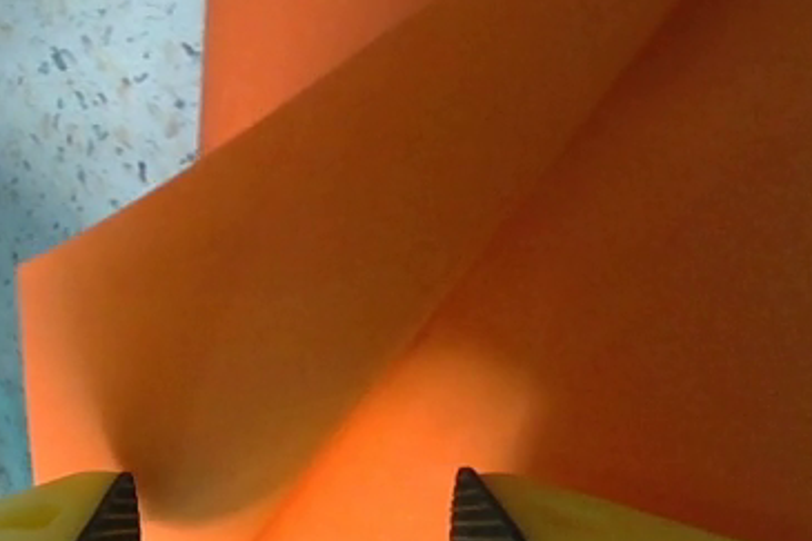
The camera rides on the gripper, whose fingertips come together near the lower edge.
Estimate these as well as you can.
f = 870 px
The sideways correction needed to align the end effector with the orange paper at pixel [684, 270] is 37 mm to the right.
